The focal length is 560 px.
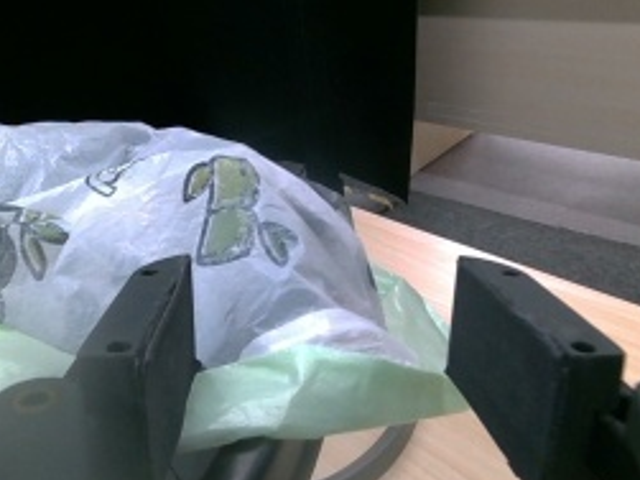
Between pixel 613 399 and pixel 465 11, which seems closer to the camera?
pixel 613 399

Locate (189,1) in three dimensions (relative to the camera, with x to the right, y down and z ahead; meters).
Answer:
(-0.347, -0.632, 1.464)

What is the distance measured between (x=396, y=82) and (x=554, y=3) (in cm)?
41.9

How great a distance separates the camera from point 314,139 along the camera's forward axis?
1.785 metres

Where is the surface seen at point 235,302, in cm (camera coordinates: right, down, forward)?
(-2.2, 1.6, 14.1)

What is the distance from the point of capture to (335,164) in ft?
5.857

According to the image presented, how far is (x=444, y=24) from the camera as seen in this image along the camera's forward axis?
5.467ft

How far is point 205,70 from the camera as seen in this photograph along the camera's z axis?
1.563 meters

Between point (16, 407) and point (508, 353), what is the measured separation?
0.230 feet

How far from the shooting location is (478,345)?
9.8cm

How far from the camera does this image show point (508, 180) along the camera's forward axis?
197.3 centimetres

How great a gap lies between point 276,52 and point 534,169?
989 millimetres

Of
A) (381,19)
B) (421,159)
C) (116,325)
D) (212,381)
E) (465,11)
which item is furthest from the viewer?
(421,159)

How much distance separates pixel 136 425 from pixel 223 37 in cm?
163.3

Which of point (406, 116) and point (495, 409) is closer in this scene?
point (495, 409)

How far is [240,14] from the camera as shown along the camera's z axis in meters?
1.585

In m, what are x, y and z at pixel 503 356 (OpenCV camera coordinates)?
(0.029, 0.018, 0.089)

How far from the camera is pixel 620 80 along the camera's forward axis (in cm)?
142.6

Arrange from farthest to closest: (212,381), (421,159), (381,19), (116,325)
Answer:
(421,159) > (381,19) > (212,381) > (116,325)

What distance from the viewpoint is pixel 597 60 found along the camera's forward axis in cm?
143.7

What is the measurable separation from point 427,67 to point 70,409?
6.028 ft

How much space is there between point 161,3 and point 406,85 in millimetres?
662

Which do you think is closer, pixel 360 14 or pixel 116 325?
pixel 116 325
